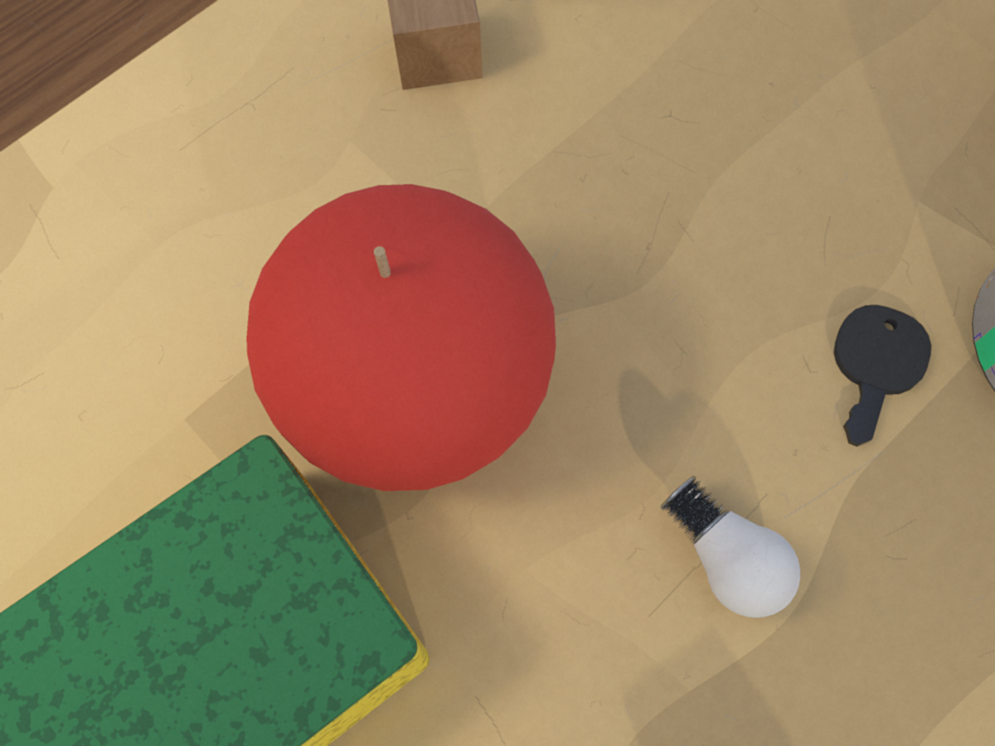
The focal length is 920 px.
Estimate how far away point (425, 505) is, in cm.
27.3
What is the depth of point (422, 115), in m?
0.325
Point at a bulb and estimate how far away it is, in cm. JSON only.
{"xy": [736, 554], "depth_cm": 24.4}
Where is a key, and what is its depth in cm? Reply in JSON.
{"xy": [879, 362], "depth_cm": 28.3}
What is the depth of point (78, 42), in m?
1.146
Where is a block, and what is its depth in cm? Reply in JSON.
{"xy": [436, 41], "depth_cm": 30.9}
